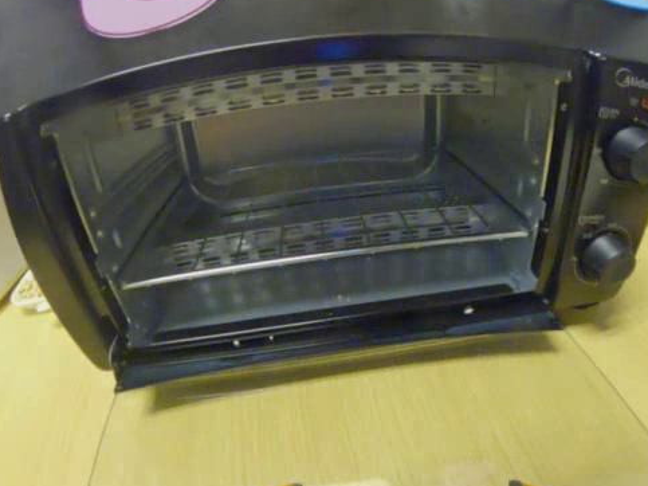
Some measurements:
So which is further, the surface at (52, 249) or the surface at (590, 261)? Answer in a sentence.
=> The surface at (590, 261) is more distant.
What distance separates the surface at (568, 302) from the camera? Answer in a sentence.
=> The depth is 9.1 inches.
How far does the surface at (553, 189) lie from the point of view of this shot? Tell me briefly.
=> 8.1 inches.
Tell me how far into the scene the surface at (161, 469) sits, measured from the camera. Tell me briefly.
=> Depth: 7.2 inches.
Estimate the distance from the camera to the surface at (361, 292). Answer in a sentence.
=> The depth is 9.8 inches.
